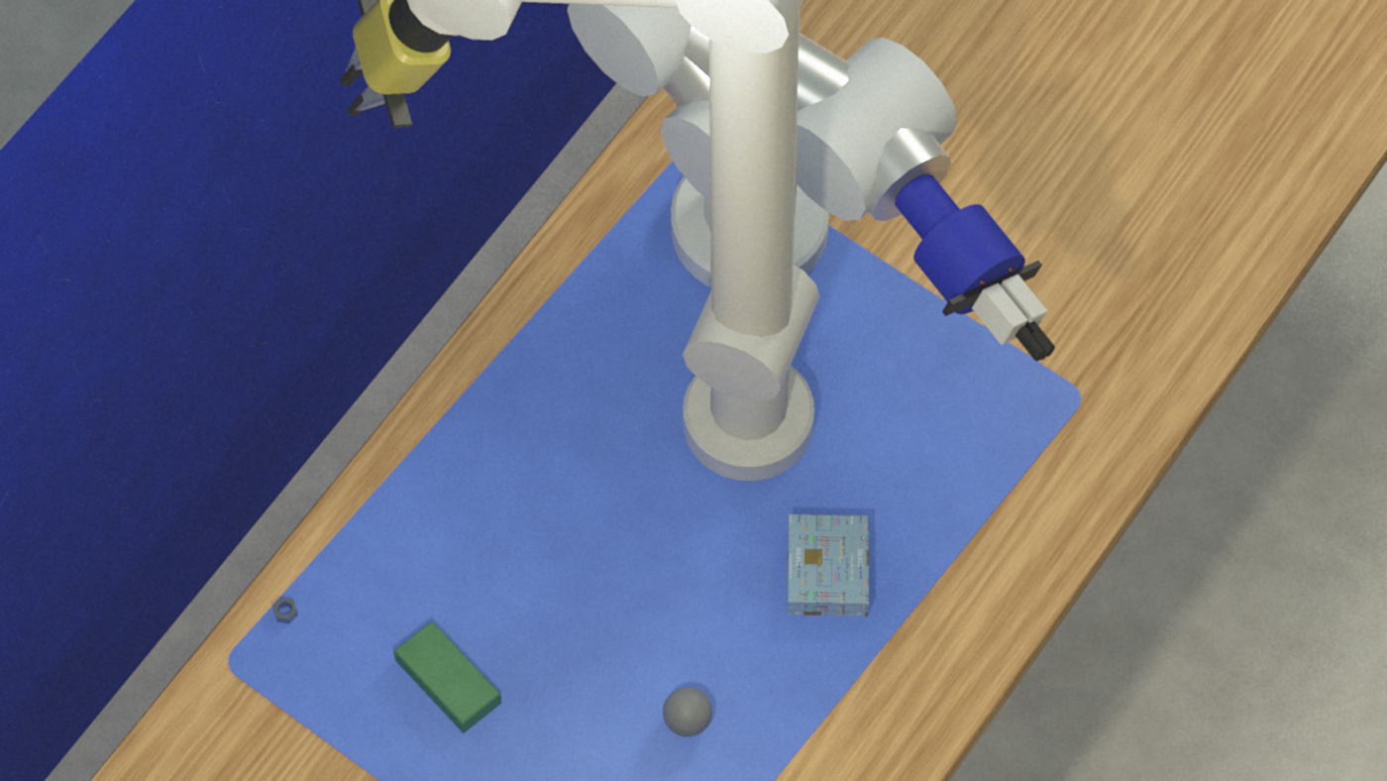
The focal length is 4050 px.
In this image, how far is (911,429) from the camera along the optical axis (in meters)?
3.624

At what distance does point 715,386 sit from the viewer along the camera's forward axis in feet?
11.410

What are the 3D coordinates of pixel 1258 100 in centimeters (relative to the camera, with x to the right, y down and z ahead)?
(52.9, -27.1, 379.2)

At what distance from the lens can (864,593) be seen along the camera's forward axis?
3.517 m

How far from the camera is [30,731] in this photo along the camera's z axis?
13.348 ft

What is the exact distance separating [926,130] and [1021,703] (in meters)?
0.917

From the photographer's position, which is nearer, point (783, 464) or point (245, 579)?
point (783, 464)

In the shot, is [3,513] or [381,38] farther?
[3,513]

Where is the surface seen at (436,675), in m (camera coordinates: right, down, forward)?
(-0.221, 0.245, 3.483)

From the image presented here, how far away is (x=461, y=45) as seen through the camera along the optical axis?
410.8cm

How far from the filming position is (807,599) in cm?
351.4

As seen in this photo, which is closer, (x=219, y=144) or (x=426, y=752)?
(x=426, y=752)

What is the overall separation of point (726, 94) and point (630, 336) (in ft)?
1.984

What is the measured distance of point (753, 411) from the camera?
353.3cm

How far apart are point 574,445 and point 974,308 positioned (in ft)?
1.304

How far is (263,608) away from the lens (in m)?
3.540

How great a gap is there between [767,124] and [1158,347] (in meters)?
0.675
